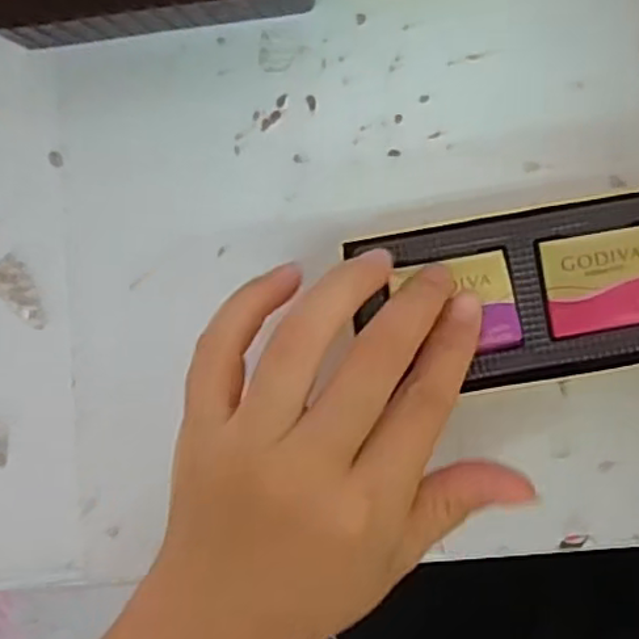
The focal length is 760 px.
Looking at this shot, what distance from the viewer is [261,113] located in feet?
0.934

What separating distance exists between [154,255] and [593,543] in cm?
19.0

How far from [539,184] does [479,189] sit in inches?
0.87

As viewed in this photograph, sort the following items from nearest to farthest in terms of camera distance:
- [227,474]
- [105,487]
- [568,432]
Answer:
[227,474] < [568,432] < [105,487]

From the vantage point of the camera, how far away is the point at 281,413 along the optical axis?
0.699 feet

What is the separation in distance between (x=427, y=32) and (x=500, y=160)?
0.179 feet

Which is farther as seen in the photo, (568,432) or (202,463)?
(568,432)

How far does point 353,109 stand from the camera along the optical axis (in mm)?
278

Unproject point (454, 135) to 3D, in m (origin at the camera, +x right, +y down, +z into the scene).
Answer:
(0.050, -0.068, 0.272)

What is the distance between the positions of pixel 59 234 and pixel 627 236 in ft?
0.666

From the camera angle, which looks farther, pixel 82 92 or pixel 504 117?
pixel 82 92

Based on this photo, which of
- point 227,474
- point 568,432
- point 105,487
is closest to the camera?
point 227,474

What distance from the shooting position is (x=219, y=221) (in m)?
0.287

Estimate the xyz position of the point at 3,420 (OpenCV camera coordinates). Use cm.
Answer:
(-11.0, 3.6, 30.2)

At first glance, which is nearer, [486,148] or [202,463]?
[202,463]

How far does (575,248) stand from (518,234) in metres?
0.019

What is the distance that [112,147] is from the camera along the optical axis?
29.7cm

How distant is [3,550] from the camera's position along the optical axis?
0.301 meters

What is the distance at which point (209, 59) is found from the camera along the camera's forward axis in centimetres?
28.8

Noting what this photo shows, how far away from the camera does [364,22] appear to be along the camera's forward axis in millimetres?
279

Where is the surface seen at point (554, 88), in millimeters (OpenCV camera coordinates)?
(86, -85, 264)

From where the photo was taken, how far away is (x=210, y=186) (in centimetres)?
28.8

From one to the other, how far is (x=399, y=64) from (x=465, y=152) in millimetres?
41
